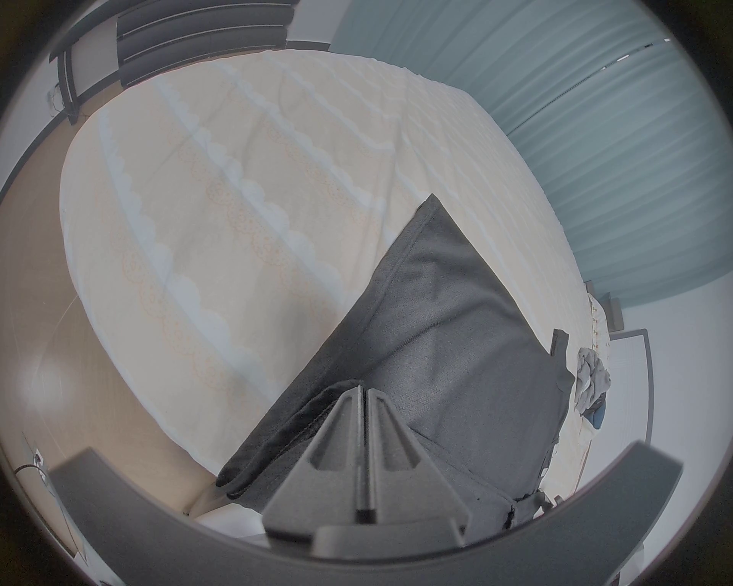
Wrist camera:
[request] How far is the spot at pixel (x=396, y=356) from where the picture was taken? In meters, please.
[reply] The spot at pixel (x=396, y=356) sits about 0.142 m away.
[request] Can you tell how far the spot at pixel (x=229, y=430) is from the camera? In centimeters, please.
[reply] Looks like 8.9 cm.
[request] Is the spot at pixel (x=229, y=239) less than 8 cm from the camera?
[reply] No.
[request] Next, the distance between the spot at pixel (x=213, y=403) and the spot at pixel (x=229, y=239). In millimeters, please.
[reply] approx 104 mm
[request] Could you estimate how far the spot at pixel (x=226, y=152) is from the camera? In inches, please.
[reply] Estimated at 4.8 in.
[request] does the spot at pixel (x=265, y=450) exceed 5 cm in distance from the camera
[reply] Yes.
